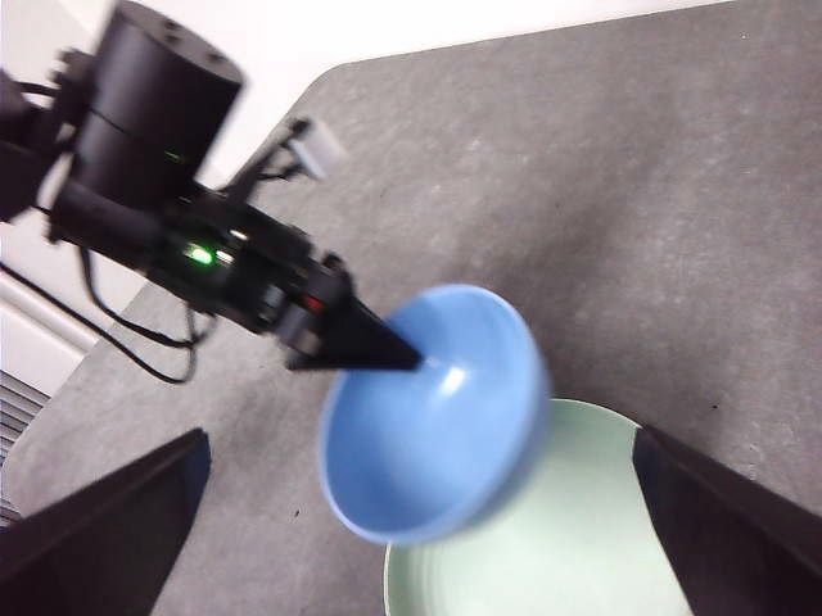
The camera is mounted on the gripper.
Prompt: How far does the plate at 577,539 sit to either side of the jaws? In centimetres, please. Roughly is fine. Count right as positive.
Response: +9

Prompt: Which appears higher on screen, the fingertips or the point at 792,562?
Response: the fingertips

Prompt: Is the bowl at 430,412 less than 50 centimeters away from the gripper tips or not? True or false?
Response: true

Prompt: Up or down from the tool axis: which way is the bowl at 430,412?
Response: down

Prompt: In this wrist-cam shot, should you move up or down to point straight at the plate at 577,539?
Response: down

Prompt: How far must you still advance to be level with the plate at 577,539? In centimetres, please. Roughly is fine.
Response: 17

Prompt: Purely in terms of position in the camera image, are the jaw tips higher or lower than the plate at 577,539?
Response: higher

